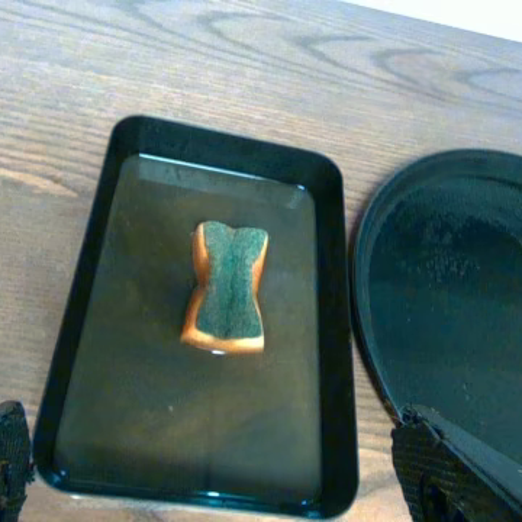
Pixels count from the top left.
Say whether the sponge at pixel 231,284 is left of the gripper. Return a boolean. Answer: False
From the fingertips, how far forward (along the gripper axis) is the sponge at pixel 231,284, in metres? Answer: 0.217 m along the approach axis.
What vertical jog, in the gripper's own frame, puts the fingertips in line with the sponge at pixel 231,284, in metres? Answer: It's 0.087 m down.
